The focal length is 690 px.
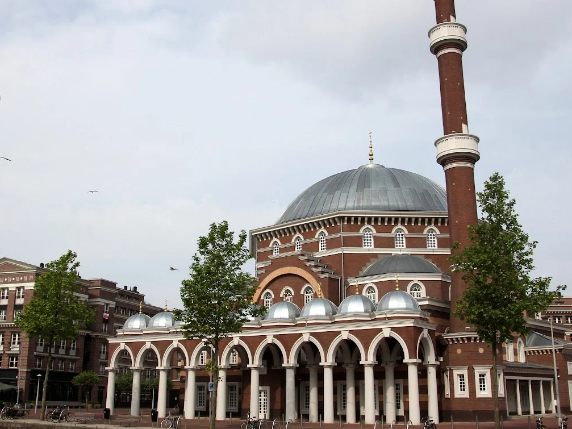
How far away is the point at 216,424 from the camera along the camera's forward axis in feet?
151

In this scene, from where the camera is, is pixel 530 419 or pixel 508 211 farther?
pixel 530 419

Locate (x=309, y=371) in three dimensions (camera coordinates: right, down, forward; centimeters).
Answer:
(165, 1119, 4996)

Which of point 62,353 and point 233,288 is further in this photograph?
point 62,353

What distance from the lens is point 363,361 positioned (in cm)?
4356

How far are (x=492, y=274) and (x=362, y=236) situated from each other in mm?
22088

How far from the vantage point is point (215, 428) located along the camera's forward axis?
41.2 metres

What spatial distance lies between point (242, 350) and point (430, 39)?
28.1m

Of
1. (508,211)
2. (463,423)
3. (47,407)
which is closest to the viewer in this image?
(508,211)

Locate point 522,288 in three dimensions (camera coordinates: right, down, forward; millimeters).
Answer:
(11951, 3753, 35612)

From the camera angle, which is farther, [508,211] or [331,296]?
[331,296]

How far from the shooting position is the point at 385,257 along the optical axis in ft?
182

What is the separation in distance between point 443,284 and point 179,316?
66.9ft

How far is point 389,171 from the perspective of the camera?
64.2m

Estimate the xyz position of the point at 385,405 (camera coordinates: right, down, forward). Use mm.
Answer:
(6556, 12596, 46631)

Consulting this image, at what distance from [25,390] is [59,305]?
24.0 metres

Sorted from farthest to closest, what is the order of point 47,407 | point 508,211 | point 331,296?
point 47,407, point 331,296, point 508,211

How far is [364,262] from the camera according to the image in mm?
56809

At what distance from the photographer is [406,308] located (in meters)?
44.4

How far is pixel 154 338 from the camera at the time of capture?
54.7 m

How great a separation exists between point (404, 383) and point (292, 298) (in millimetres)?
11744

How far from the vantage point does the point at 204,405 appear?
191 ft

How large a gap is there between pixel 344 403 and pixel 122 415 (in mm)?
17619
